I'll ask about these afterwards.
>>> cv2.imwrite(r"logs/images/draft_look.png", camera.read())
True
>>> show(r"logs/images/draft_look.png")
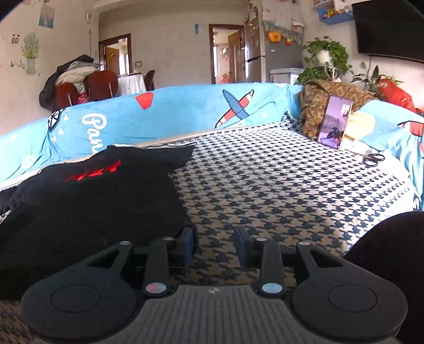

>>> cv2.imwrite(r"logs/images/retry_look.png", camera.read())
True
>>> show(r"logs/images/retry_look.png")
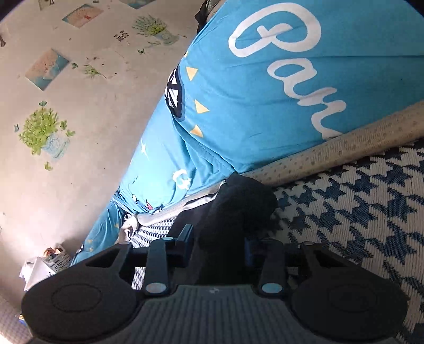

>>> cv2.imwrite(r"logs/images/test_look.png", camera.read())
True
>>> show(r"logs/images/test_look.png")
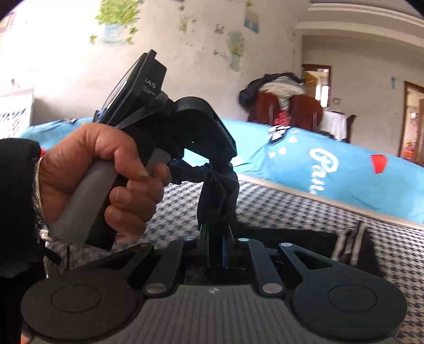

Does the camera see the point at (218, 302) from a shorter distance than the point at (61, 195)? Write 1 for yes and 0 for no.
1

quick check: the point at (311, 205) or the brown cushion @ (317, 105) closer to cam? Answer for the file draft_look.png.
the point at (311, 205)

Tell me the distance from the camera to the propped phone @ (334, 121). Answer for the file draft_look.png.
approximately 18.9 inches

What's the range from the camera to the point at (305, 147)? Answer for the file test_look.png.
approximately 20.5 inches

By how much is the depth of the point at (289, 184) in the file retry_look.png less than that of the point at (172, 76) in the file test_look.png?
45.8 inches

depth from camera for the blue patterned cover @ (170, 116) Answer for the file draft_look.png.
approximately 23.7 inches

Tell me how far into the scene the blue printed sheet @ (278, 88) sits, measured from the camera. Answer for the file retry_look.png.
approximately 6.1 inches

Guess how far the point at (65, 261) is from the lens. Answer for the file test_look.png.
approximately 8.5 inches

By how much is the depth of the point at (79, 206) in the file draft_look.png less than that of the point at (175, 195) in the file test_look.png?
7.0 inches

